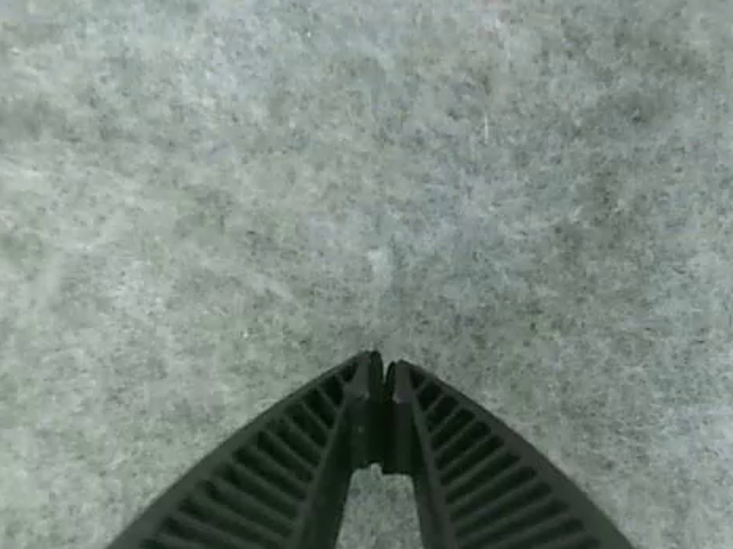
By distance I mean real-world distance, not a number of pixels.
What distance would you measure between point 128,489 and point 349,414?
48 mm

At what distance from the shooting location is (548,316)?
0.456ft

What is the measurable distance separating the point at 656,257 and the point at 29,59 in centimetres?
12.6

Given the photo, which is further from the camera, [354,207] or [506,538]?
[354,207]

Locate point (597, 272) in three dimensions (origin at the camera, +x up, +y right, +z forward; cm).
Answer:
(0.0, 4.6, 14.0)

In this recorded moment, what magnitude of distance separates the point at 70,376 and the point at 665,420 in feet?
0.370

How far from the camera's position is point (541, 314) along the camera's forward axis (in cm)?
13.9

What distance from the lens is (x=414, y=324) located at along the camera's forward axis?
0.137m

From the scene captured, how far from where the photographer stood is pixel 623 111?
0.465 feet

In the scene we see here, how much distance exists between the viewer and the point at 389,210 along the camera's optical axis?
0.138 metres

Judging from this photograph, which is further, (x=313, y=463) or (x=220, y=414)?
(x=220, y=414)

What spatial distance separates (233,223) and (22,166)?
1.53 inches

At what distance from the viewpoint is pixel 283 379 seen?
5.33 inches

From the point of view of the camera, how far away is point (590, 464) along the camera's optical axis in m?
0.138

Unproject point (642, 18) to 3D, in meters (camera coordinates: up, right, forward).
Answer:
(0.053, 0.056, 0.143)

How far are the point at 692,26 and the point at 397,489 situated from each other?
0.110 metres

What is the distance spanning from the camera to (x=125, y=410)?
13.4 cm

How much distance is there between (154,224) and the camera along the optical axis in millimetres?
136

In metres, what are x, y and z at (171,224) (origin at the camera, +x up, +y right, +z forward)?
(0.009, -0.036, 0.136)

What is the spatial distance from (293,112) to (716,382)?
0.099 meters
